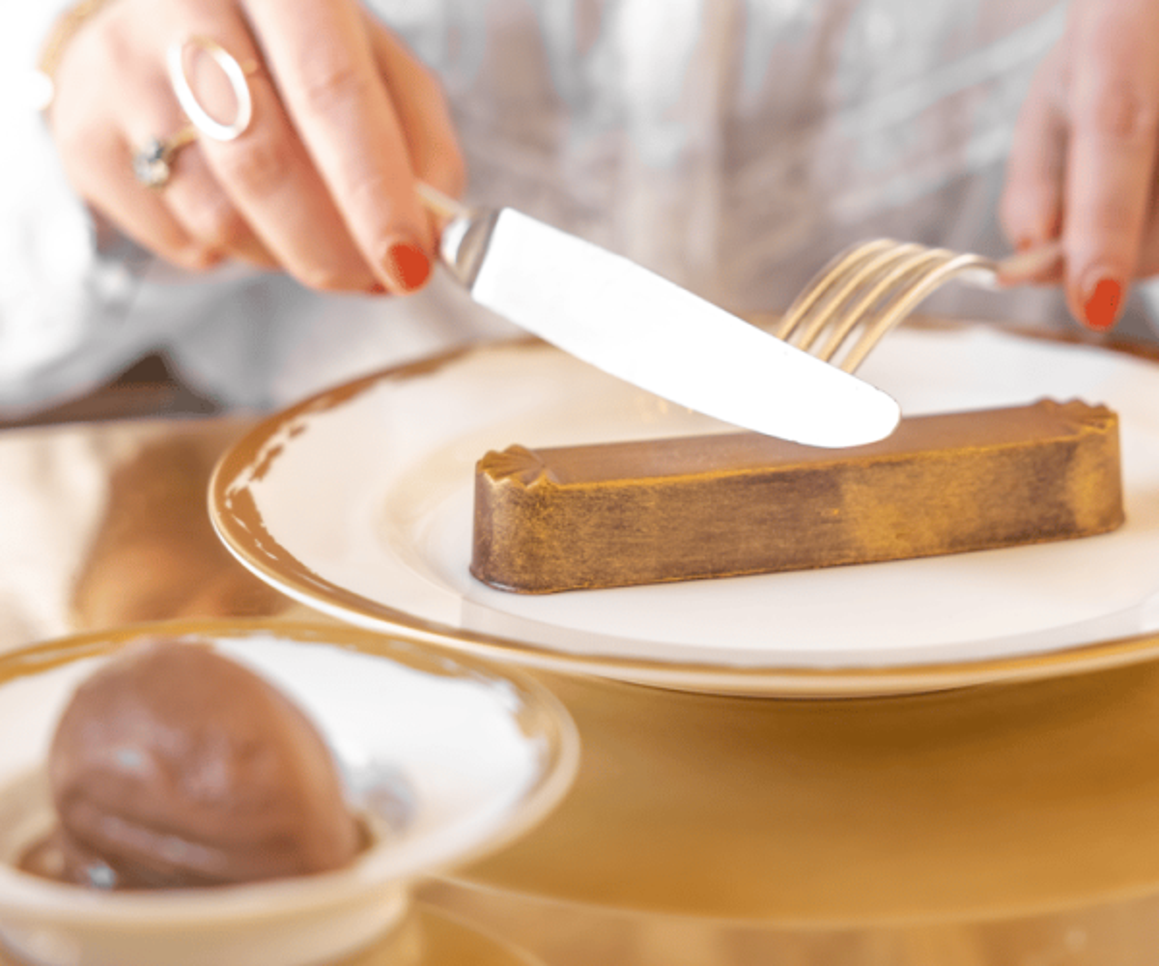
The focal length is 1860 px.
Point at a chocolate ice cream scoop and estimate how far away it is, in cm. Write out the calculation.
Location: (192, 777)
Opposite edges: (53, 742), (358, 823)
Apparent size = √((358 − 53)² + (823 − 742)²) = 316 px
Real size ≈ 4.2 cm
Depth = focal length × real size ÷ apparent size = 1860 × 4.2 ÷ 316 = 24.7 cm
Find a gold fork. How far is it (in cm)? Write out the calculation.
Location: (889, 292)
Opposite edges: (773, 331), (1055, 242)
Apparent size = √((1055 − 773)² + (331 − 242)²) = 296 px
Real size ≈ 5.9 cm
Depth = focal length × real size ÷ apparent size = 1860 × 5.9 ÷ 296 = 37.1 cm
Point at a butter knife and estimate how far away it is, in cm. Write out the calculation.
Location: (651, 331)
Opposite edges: (420, 196), (887, 435)
Apparent size = √((887 − 420)² + (435 − 196)²) = 525 px
Real size ≈ 10.1 cm
Depth = focal length × real size ÷ apparent size = 1860 × 10.1 ÷ 525 = 35.8 cm
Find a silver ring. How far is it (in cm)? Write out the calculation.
Location: (192, 99)
Opposite edges: (180, 41), (240, 136)
Apparent size = √((240 − 180)² + (136 − 41)²) = 112 px
Real size ≈ 2.6 cm
Depth = focal length × real size ÷ apparent size = 1860 × 2.6 ÷ 112 = 43.2 cm
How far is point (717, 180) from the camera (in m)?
0.58
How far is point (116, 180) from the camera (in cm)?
46.5
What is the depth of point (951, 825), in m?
0.29
